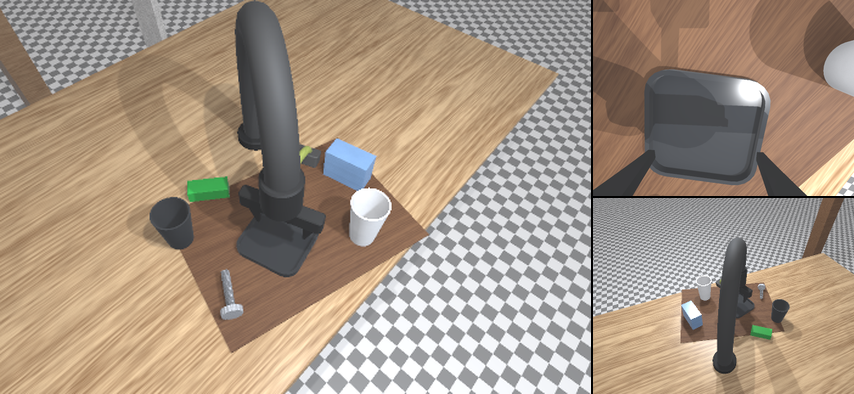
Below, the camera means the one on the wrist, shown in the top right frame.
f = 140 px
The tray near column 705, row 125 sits 17 centimeters from the camera.
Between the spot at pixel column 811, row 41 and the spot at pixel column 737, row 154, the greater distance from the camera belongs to the spot at pixel column 737, row 154.
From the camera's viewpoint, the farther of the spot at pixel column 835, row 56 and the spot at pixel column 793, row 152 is the spot at pixel column 793, row 152.
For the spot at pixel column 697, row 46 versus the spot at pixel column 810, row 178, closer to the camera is the spot at pixel column 697, row 46.
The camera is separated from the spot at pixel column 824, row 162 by 18 centimeters.
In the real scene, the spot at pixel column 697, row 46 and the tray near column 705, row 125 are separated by 9 centimeters, point to point.
